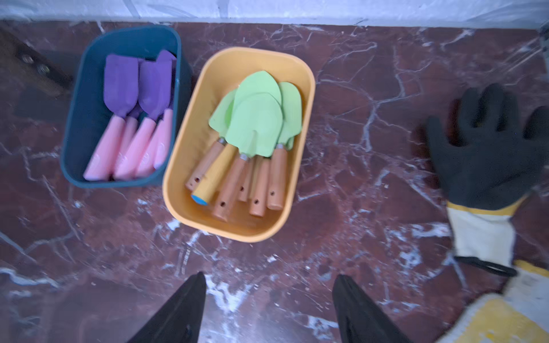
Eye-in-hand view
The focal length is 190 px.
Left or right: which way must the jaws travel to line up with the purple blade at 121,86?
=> Left
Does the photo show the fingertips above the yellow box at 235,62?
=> No
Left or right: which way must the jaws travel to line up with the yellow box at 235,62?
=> Left
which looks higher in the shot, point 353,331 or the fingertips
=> The fingertips
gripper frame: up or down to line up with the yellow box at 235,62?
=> Up
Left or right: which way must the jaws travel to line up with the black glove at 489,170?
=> Right
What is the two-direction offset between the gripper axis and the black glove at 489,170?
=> 292 mm right, then 24 mm down
